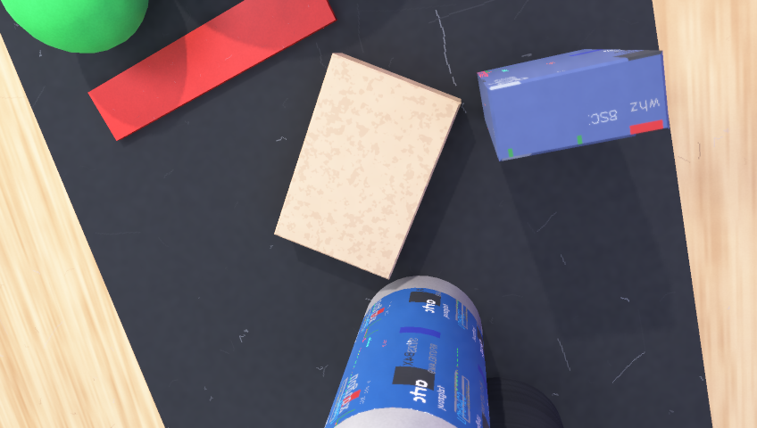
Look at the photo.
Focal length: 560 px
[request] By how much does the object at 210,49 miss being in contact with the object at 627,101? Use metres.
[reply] 0.066
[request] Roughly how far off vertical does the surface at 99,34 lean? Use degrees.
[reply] 25
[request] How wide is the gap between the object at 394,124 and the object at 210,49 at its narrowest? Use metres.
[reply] 0.013
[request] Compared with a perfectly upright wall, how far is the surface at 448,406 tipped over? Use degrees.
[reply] 0
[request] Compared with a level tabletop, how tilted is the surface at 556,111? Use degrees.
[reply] 0
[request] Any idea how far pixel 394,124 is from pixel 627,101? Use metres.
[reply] 0.107
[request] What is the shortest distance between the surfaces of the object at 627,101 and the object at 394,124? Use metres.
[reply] 0.009
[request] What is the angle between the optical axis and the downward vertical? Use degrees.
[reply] 18
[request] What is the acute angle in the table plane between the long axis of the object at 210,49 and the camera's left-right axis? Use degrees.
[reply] 27
